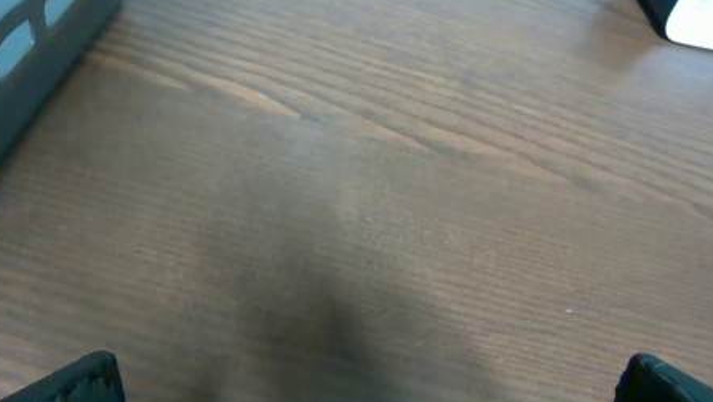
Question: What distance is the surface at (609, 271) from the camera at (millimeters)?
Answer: ~263mm

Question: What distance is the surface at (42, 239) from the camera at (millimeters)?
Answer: ~212mm

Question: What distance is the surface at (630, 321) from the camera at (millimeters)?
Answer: ~247mm

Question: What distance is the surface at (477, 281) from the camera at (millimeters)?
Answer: ~243mm

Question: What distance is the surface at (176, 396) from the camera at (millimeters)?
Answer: ~187mm

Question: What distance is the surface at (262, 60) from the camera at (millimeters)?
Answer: ~305mm

